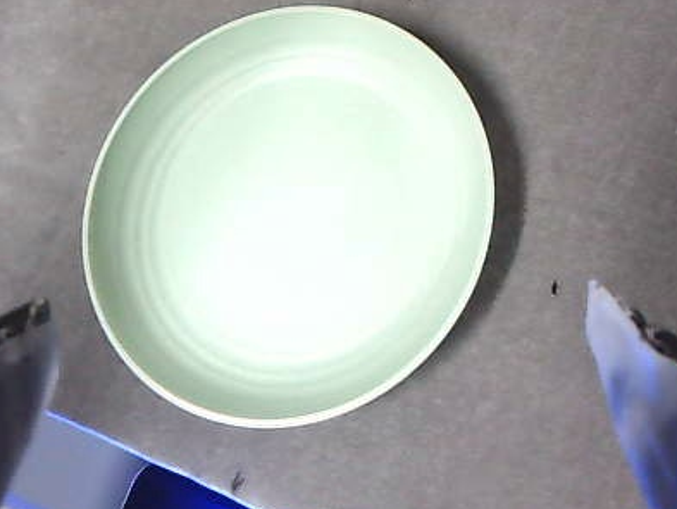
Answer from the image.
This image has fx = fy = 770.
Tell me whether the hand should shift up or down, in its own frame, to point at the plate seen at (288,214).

down

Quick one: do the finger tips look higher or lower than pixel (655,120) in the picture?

lower

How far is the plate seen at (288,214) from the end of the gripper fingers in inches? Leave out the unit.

9.5

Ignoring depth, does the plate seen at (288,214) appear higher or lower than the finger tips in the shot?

higher

